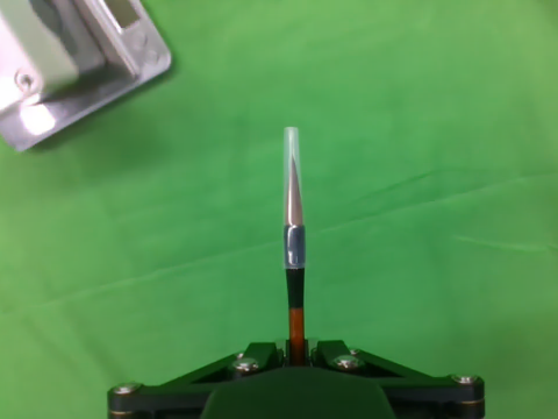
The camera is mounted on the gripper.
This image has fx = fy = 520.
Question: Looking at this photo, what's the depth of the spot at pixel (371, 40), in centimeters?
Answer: 32.4 centimeters

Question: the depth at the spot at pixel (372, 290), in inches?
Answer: 15.5 inches

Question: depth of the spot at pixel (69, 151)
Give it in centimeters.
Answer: 36.6 centimeters

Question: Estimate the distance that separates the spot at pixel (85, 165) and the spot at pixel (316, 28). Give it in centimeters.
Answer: 18.2 centimeters

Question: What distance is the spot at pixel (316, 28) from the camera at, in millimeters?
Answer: 324 millimeters

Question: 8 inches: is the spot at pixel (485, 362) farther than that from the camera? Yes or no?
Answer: Yes

